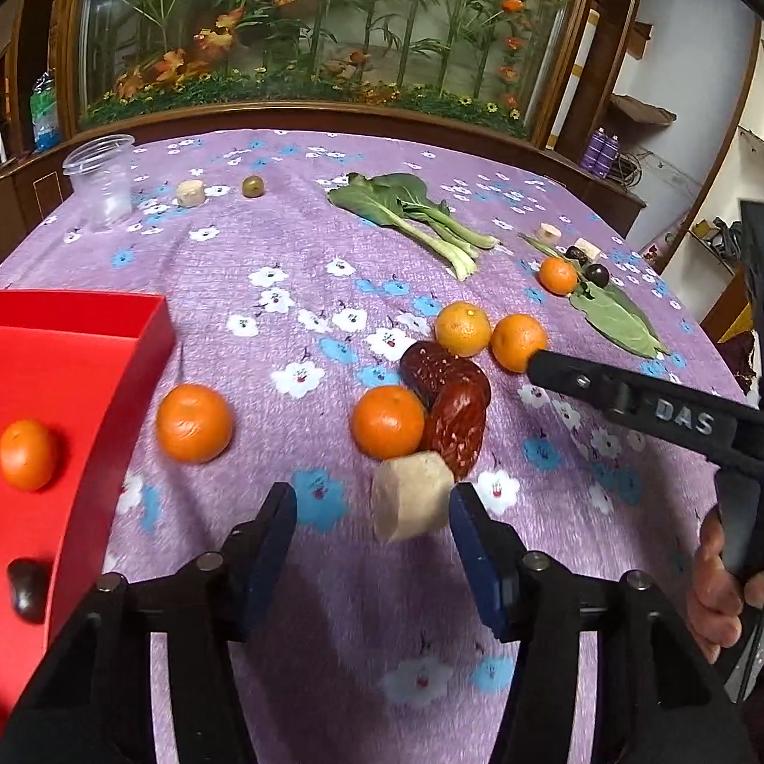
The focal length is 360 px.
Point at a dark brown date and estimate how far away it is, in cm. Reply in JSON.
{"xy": [454, 428], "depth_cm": 14.4}
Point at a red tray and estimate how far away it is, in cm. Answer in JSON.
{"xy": [79, 362], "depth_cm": 15.9}
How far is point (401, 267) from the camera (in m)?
0.26
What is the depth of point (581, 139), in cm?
106.5
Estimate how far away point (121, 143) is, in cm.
21.6
